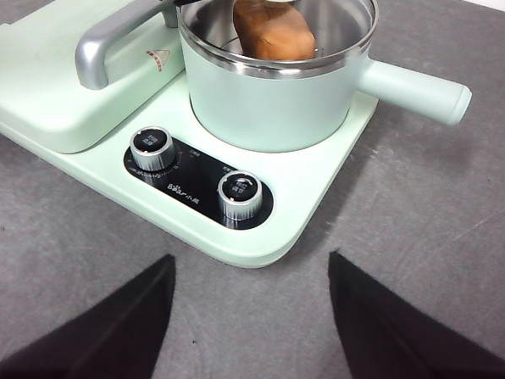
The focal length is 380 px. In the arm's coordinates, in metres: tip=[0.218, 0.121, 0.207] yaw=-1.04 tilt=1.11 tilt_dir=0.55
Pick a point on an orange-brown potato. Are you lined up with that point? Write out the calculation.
Orange-brown potato: at (273, 27)
Spot straight below the gripper: below the picture
Error right in the picture: about 0.015 m
Error up in the picture: about 0.230 m
Picture right, in the arm's axes = (cos(yaw), sin(yaw)) = (cos(-1.04), sin(-1.04)) = (0.506, -0.862)
Picture up, in the arm's axes = (-sin(yaw), cos(yaw)) = (0.862, 0.506)
Move = error right * picture right + error up * picture up = 0.015 * (0.506, -0.862) + 0.230 * (0.862, 0.506) = (0.206, 0.103) m
Target = tip + move = (0.218, 0.121) + (0.206, 0.103) = (0.424, 0.224) m
Distance to move = sqrt(0.206^2 + 0.103^2) = 0.230 m
Lined up (within 0.02 m)? 0.230 >= 0.02, so no
